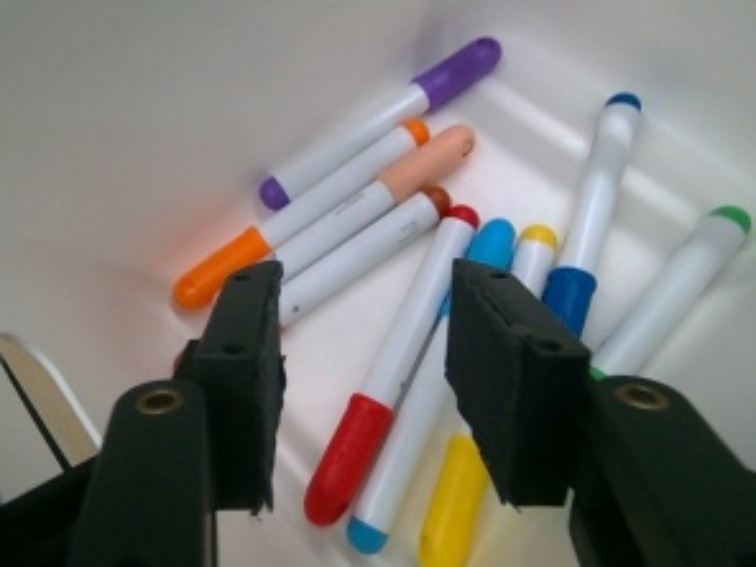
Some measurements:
Let me know the length of the red cap at (366, 422).
Roughly 4.7 centimeters.
Which is nearer to the camera, would you say: the white bin or the purple-capped marker at (461, 70)?
The white bin.
How wide do my fingers need to spread to hold the red cap at (366, 422)?
Roughly 1.6 centimeters.
How far is the red cap at (366, 422) from me, looking through this camera?
Roughly 20.0 centimeters.
